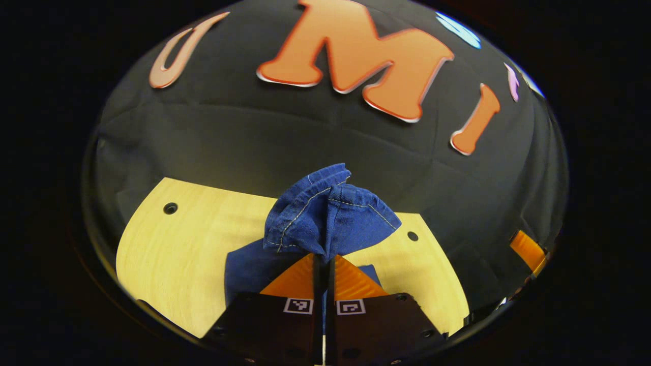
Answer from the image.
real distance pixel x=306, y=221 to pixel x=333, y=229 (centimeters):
2.5
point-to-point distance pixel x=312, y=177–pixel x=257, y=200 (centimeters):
45.3
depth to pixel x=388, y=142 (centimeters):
40.5
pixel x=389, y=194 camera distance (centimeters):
59.5
